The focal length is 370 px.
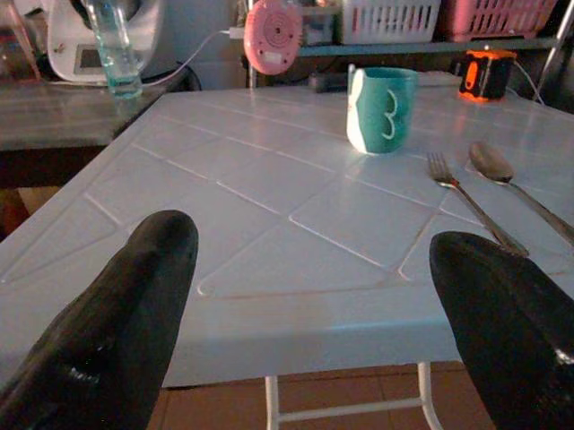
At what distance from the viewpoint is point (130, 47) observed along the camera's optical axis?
73.3cm

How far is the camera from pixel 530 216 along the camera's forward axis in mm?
310

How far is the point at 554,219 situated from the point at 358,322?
0.701 ft

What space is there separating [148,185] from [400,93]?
0.287 metres

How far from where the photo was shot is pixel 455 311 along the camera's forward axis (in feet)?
0.296

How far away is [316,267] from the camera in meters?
0.257

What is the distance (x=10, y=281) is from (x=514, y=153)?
1.704 ft

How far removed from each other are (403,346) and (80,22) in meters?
1.043

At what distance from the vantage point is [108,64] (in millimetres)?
725

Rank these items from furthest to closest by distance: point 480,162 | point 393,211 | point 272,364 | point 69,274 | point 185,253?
point 480,162, point 393,211, point 69,274, point 272,364, point 185,253

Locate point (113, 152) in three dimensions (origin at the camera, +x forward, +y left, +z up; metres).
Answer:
(0.476, 0.233, 0.081)

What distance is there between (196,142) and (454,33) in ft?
2.209

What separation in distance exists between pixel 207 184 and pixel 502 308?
0.338 m

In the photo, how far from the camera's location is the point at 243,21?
895 millimetres

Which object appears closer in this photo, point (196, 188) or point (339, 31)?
point (196, 188)

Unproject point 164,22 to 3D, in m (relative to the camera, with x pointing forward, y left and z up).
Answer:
(0.894, 0.312, 0.475)

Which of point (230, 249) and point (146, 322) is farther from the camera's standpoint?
point (230, 249)

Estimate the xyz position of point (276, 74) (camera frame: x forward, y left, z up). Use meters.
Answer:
(0.854, 0.033, 0.329)

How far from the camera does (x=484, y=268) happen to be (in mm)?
80

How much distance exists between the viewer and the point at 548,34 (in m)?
0.842

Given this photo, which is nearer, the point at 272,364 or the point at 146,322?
the point at 146,322

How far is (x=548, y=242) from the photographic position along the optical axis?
0.277m

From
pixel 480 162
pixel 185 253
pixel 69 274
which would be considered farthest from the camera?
pixel 480 162
